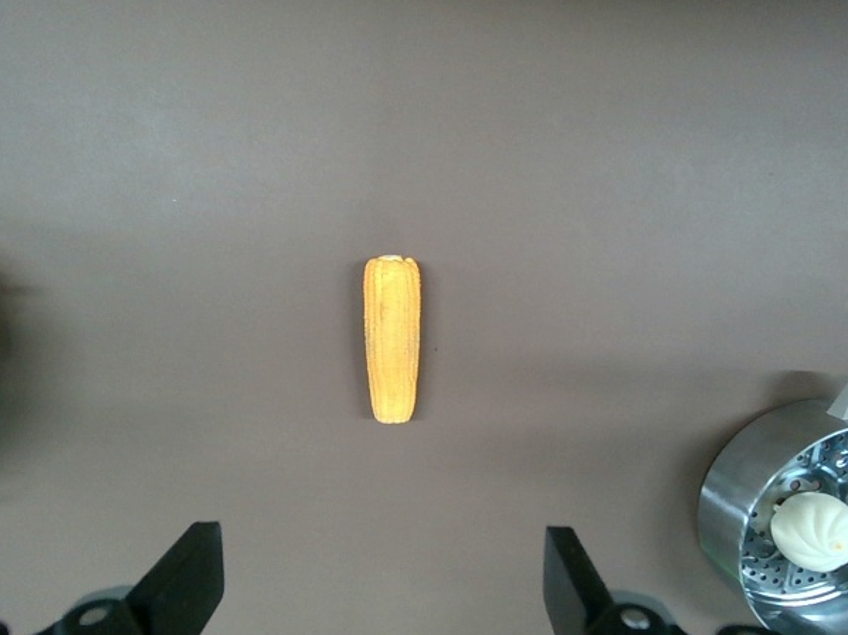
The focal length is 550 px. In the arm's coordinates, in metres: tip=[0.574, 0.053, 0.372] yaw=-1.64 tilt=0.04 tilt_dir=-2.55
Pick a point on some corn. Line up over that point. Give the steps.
Corn: pixel (390, 277)
Spot straight below the gripper: (399, 351)
Gap right in the image ≈ -0.007 m
Gap up in the image ≈ 0.066 m
Image right, in the arm's axes = (cos(yaw), sin(yaw)) = (cos(-1.64), sin(-1.64)) = (-0.069, -0.998)
Image up, in the arm's axes = (-sin(yaw), cos(yaw)) = (0.998, -0.069)
Move = gap right × image right + gap up × image up = -0.007 × (-0.069, -0.998) + 0.066 × (0.998, -0.069) = (0.066, 0.002) m
Target = tip + move = (0.574, 0.053) + (0.066, 0.002) = (0.640, 0.055) m
Length of the move = √(0.066² + 0.002²) = 0.066 m
Lined up to begin with (within 0.02 m)? 0.066 ≥ 0.02, so no
